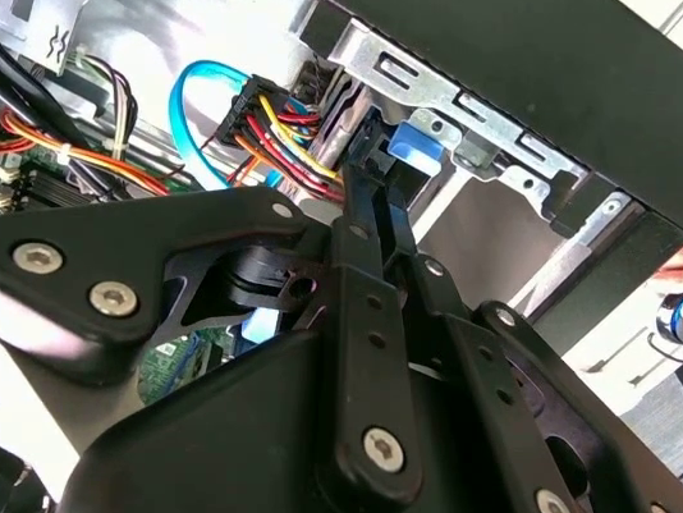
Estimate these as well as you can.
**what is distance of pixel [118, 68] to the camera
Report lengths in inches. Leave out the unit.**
11.4

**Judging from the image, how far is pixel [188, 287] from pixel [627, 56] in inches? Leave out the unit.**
4.7

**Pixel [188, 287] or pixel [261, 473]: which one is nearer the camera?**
pixel [261, 473]

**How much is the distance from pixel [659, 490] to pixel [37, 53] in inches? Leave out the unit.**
10.9

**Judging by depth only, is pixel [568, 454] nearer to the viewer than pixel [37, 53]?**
Yes.

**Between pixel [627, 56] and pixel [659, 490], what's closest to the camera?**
pixel [659, 490]

